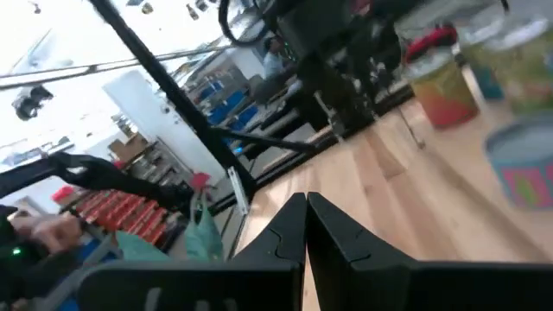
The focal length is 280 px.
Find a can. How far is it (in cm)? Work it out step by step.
Pixel: (435, 77)
Edge pixels: (424, 57), (459, 122)
Span in pixels = √((459 - 424)² + (122 - 57)²) = 74 px
Physical span ≈ 11.3 cm
Distance from the camera = focal length × physical span / span in pixels = 280 × 11.3 / 74 = 42.8 cm
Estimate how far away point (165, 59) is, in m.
4.597
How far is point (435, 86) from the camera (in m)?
0.397
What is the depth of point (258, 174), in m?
0.953
